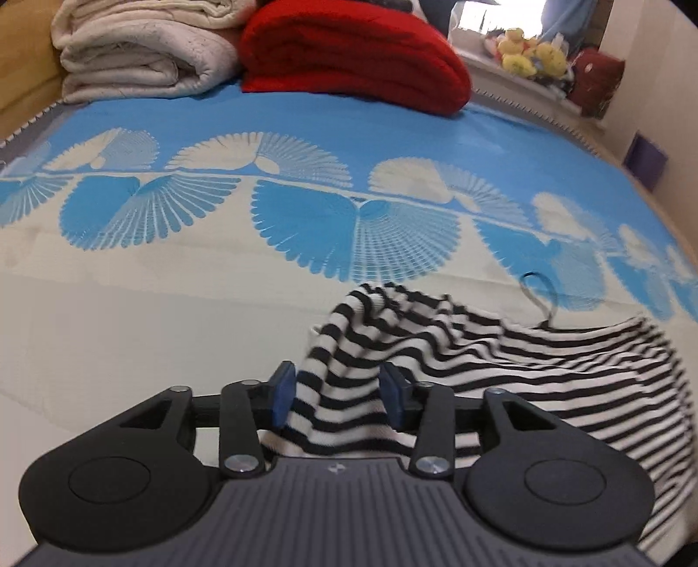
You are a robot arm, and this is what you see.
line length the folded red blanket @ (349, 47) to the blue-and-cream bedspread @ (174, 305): 62.7 cm
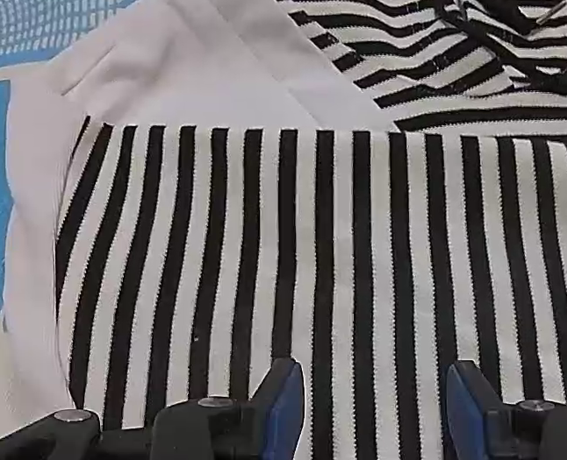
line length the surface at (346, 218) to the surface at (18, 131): 17.2 cm
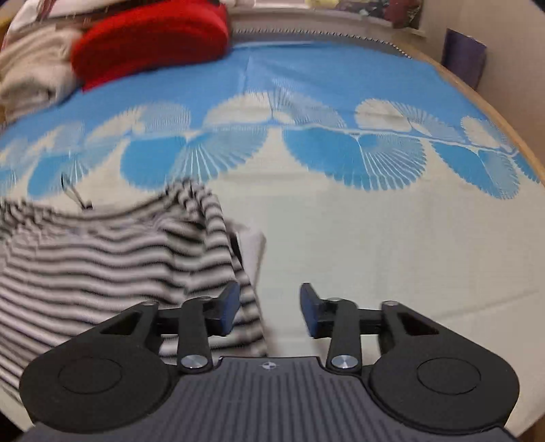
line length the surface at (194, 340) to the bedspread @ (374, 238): 26.0 cm
